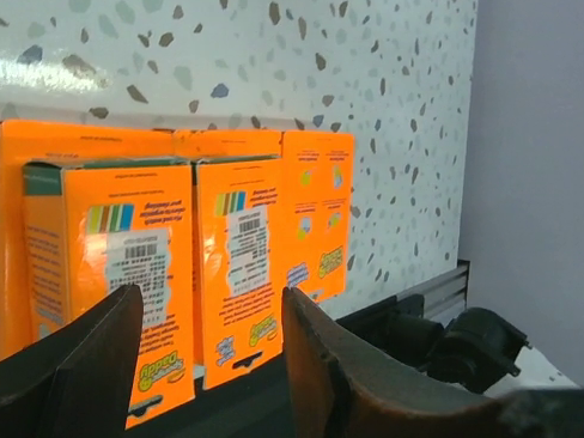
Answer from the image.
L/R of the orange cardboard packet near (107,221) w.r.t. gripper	left
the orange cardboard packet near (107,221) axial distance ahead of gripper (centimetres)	5.7
